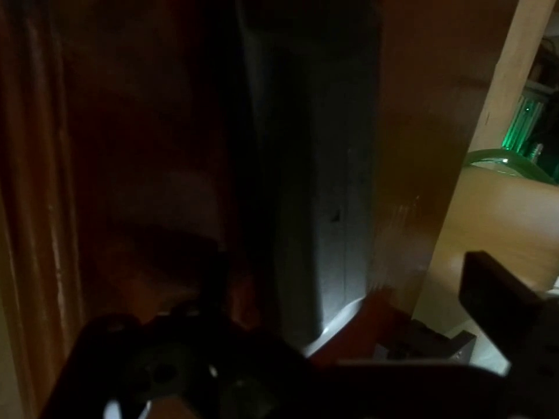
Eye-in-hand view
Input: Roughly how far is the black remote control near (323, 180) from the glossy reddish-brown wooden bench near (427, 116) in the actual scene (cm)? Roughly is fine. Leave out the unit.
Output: 11
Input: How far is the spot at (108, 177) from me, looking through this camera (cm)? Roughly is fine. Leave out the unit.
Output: 11
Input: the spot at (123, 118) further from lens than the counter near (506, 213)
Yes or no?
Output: no
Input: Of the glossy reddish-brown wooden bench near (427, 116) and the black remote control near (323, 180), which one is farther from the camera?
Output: glossy reddish-brown wooden bench
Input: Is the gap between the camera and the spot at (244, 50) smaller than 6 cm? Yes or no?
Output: no
